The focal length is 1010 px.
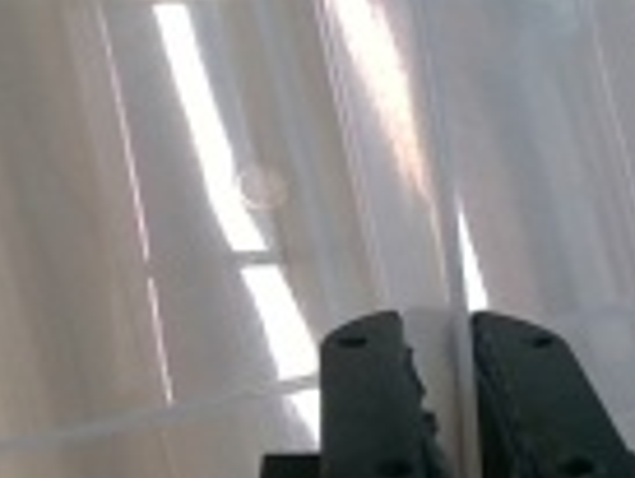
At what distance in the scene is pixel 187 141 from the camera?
297mm

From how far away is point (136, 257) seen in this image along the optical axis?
0.283 m

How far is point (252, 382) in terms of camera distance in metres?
0.286

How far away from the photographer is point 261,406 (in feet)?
0.935

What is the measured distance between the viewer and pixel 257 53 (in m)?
0.311

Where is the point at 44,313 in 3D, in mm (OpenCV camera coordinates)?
(-73, 20, 271)

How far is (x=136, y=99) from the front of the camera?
0.295 m

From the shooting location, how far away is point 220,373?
0.930 feet

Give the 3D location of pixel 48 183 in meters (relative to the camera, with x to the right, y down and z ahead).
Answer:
(-0.073, -0.015, 0.280)

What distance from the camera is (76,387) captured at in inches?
10.59

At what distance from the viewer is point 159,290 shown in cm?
28.3

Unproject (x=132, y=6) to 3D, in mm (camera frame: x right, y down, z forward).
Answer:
(-53, -67, 301)
